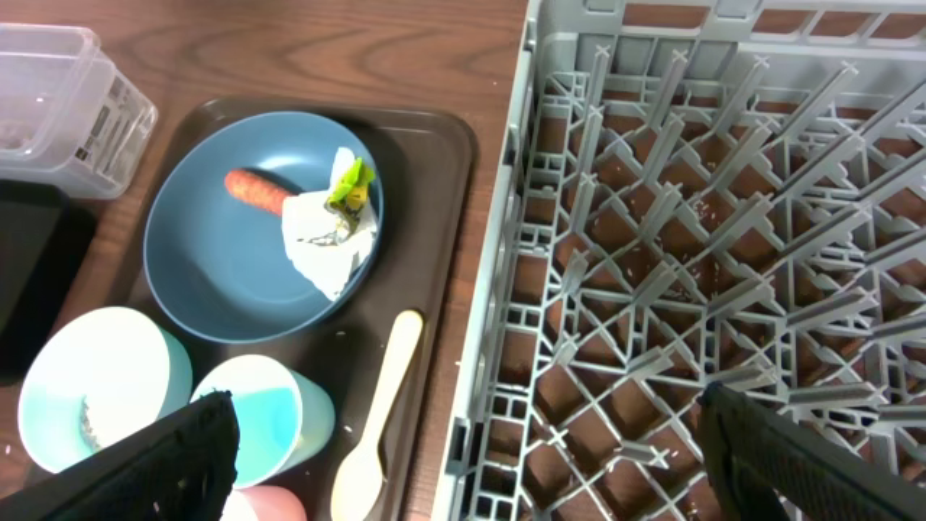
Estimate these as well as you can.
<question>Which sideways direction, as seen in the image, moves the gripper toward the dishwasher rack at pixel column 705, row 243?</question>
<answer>right</answer>
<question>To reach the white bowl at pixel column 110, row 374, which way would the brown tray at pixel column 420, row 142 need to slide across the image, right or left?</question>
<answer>left</answer>
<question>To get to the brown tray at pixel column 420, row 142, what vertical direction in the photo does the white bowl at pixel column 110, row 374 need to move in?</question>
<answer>up</answer>
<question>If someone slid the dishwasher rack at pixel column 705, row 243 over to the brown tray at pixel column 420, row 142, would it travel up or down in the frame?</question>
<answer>up</answer>
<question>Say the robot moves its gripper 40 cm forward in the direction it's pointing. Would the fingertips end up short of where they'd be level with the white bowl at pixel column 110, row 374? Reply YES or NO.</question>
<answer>NO</answer>
